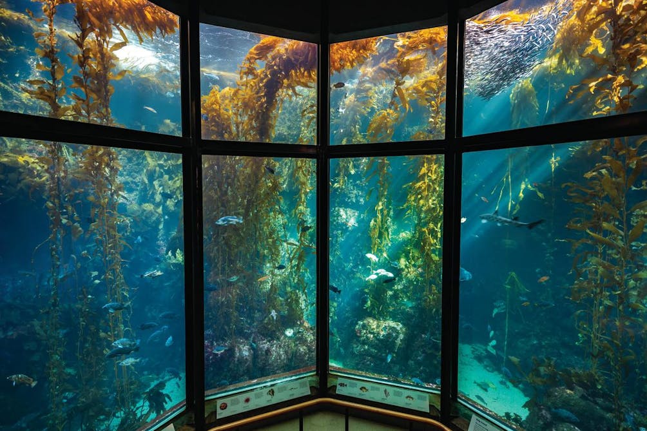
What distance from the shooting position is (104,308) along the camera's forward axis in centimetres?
255

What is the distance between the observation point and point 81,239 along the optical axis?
2486 mm

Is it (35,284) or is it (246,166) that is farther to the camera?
(246,166)

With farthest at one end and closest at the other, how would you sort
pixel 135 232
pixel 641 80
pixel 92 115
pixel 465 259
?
1. pixel 135 232
2. pixel 465 259
3. pixel 92 115
4. pixel 641 80

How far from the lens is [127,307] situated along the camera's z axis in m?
2.71

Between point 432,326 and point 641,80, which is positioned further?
point 432,326

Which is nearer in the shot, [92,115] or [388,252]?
[92,115]

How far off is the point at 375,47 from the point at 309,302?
289 centimetres

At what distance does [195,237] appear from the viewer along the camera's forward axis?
8.39 ft

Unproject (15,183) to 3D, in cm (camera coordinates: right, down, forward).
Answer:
(-229, -24, 221)

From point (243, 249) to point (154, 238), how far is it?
126 centimetres

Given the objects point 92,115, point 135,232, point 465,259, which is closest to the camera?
point 92,115

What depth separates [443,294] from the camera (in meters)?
2.68

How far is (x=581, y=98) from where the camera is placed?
211cm

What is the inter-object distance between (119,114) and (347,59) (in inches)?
88.3

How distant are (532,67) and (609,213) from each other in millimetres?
1327

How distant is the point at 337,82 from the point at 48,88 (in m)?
2.36

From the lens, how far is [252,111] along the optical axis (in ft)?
10.3

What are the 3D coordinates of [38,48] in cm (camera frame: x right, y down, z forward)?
(-191, -112, 199)

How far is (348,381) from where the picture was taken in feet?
10.2

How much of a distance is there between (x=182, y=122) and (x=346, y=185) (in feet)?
6.16

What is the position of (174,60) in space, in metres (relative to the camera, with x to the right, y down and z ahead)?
(-1.30, -1.35, 2.59)

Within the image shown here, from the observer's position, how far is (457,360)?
2688 mm
